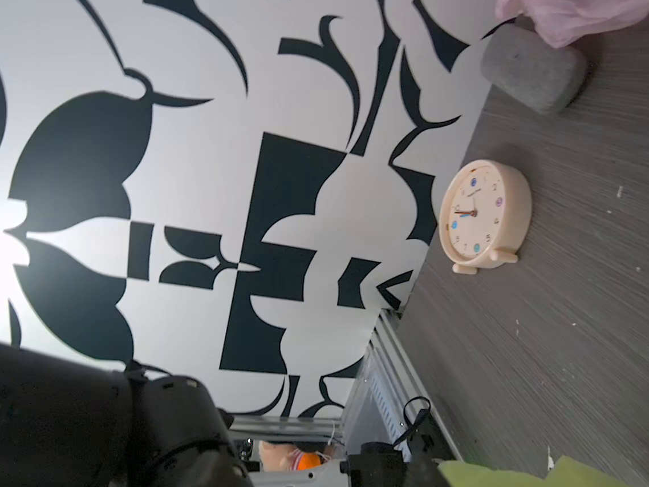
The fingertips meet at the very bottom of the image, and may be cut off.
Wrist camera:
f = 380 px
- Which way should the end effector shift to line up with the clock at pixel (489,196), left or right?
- Right.
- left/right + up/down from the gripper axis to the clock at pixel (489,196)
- Right 19.0cm / down 5.9cm.
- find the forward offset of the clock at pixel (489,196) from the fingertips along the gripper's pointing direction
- 37.5cm.
